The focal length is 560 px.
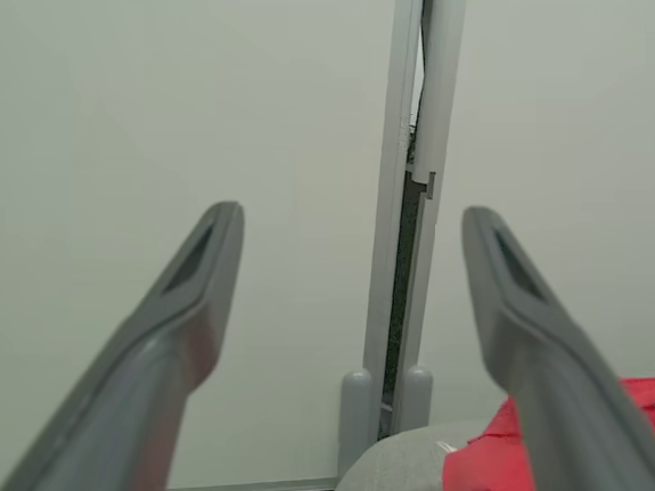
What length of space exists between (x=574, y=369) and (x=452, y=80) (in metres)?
0.596

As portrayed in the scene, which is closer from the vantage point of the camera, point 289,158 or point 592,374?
point 592,374

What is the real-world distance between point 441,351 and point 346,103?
35.2 cm

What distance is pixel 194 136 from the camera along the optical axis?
60.4cm

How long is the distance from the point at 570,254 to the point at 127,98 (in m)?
0.569

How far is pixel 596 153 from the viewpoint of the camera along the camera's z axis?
67.0 cm

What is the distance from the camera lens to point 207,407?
0.719 m

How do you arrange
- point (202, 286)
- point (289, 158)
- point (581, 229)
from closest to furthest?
point (202, 286) < point (289, 158) < point (581, 229)

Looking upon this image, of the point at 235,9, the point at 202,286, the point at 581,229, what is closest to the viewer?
the point at 202,286

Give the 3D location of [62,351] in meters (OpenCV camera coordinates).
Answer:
(-0.305, 0.120, 0.669)

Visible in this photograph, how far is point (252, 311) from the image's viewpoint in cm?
68.5

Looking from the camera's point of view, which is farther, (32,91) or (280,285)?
(280,285)

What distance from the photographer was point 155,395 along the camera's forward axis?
0.243 ft

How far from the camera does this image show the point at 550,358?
73mm

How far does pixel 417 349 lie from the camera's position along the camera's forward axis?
739mm

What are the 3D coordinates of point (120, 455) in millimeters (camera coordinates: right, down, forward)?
(-23, 24, 67)

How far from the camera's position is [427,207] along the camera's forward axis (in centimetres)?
66.9

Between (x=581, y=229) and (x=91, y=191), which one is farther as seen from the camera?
(x=581, y=229)

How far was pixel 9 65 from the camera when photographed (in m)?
0.556

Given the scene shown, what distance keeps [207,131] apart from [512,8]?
367 millimetres

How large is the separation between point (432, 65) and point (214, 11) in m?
0.245

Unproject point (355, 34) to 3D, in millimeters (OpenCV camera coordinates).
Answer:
(31, -230, 588)

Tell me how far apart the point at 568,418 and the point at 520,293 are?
0.022 metres
